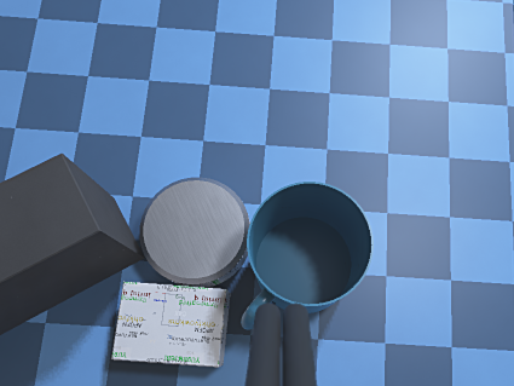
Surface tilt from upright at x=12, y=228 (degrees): 90°
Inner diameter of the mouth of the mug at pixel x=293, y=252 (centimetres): 7.9cm
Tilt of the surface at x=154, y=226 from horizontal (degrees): 0°
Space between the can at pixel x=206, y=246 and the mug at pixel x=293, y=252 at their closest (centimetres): 0.5cm
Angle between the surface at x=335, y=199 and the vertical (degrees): 0°
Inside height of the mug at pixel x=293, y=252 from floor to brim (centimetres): 9.1cm
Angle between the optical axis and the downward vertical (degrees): 17°
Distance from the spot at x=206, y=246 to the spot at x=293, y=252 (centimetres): 7.3cm
